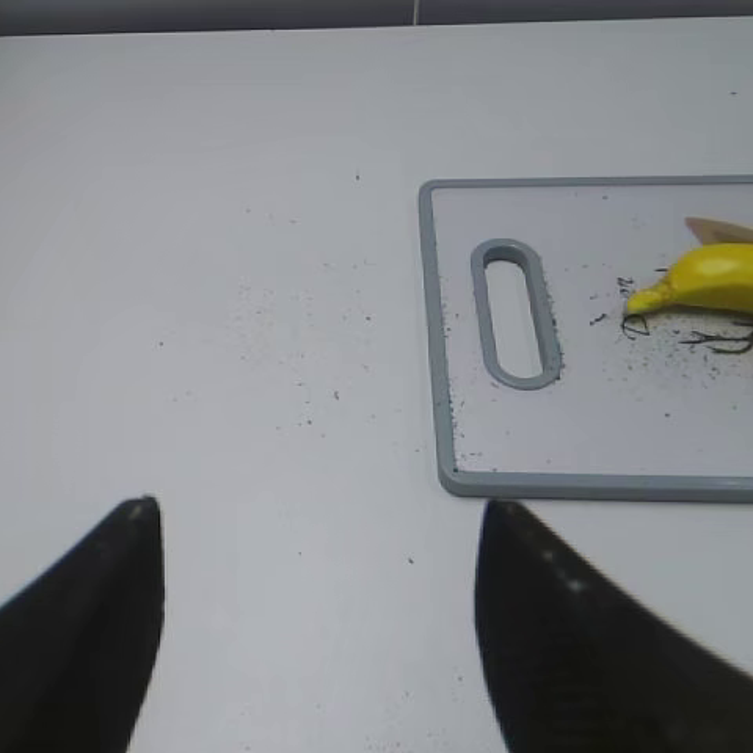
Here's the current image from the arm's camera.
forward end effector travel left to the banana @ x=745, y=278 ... 29.0 cm.
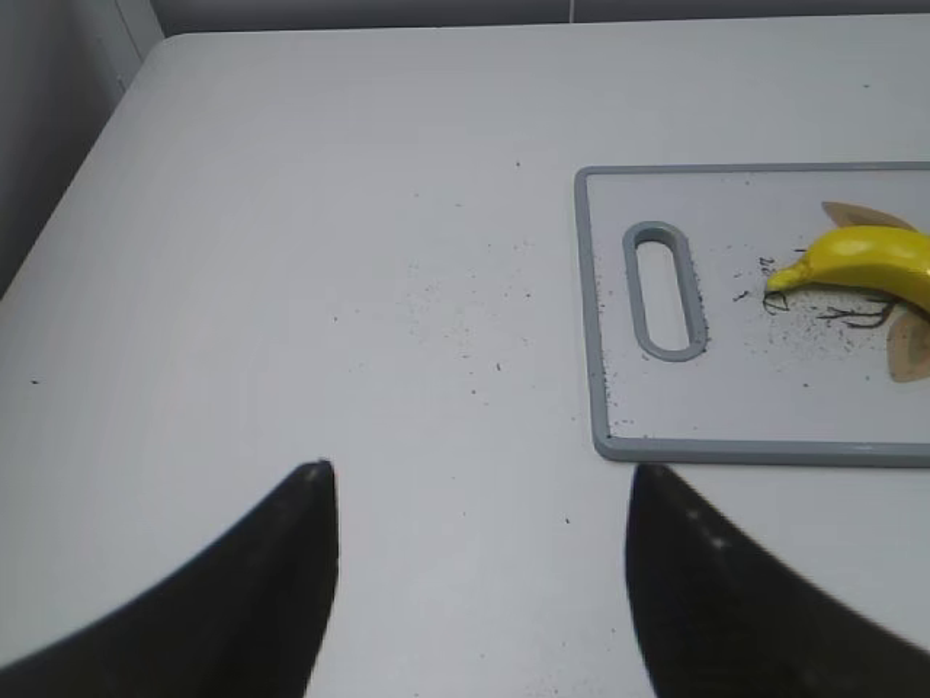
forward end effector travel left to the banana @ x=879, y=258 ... 28.9 cm.
